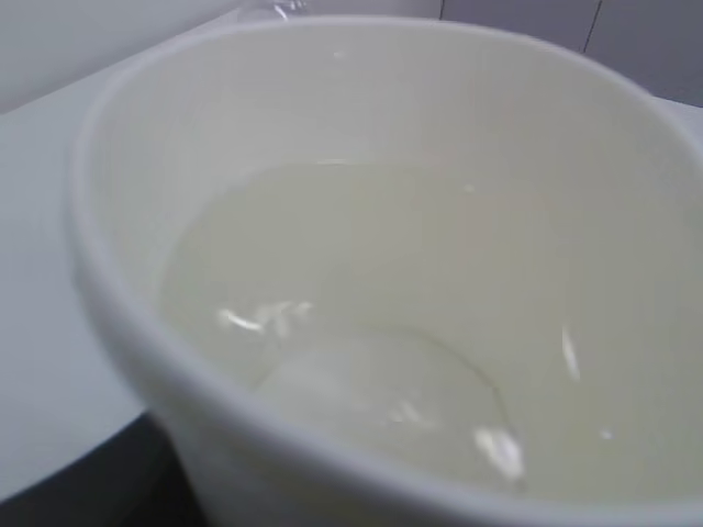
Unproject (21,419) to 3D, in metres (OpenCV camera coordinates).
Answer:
(-0.152, 0.080, 0.250)

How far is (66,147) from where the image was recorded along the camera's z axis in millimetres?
436

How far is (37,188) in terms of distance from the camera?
1.283ft

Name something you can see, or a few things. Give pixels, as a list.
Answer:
- paper cup [363,276]

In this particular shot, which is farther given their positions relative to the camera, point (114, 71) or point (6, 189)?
point (114, 71)

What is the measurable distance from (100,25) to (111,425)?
430 mm

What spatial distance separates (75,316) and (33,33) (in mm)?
308

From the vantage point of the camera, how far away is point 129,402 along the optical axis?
0.26m

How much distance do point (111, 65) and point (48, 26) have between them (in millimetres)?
83

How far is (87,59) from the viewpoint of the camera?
0.53 meters

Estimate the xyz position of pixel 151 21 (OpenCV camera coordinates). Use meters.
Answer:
(-0.216, -0.242, 0.587)

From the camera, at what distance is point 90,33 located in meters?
0.53

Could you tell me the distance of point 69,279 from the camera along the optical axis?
0.32m

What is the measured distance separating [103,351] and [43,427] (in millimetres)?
46

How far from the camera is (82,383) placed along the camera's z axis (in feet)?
0.88

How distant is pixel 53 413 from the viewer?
0.25 m
